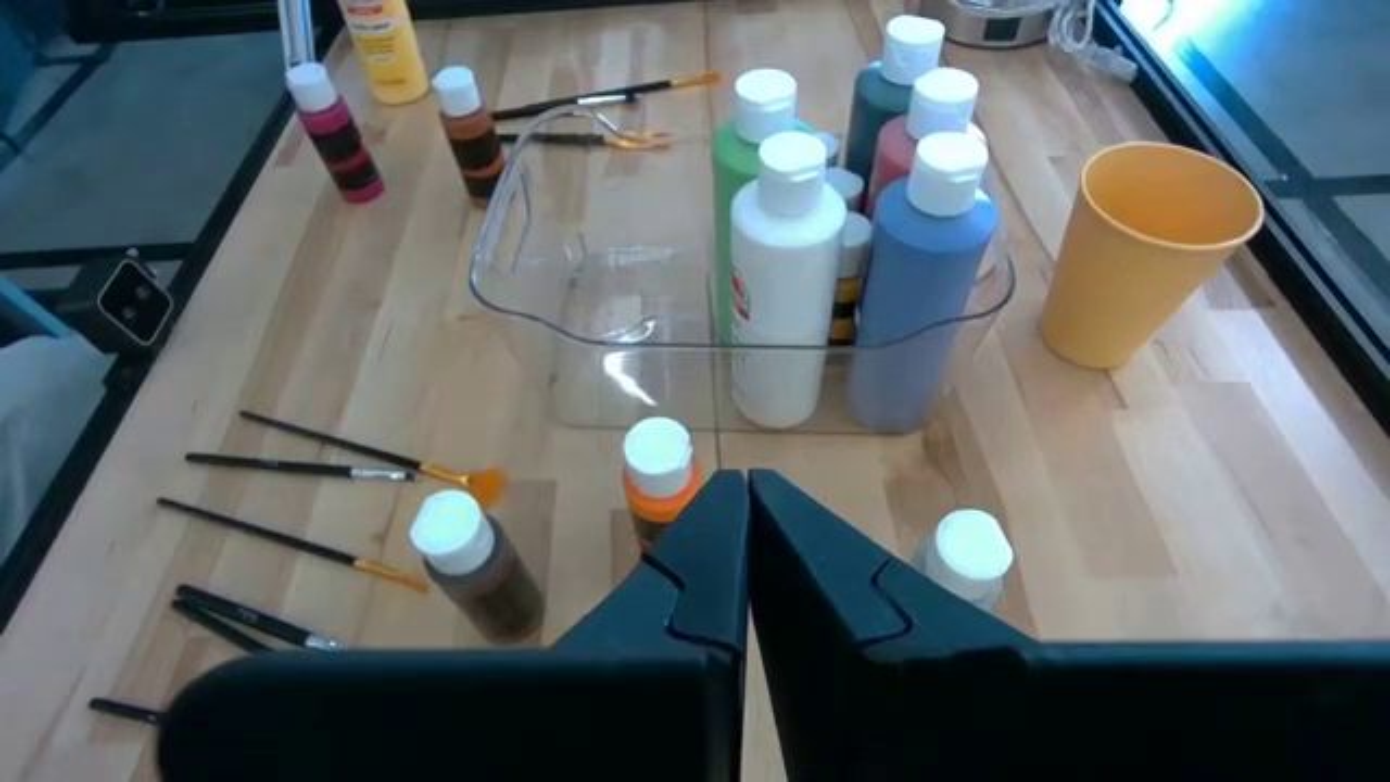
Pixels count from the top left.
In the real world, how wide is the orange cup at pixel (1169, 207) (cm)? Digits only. 7.6
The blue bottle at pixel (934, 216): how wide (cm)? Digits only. 4.4
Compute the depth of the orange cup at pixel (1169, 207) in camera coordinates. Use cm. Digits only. 37.3
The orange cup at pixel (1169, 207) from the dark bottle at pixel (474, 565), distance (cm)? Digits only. 39.3
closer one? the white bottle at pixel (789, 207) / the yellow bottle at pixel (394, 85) white bottle
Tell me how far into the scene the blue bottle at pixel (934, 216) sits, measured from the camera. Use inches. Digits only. 11.0
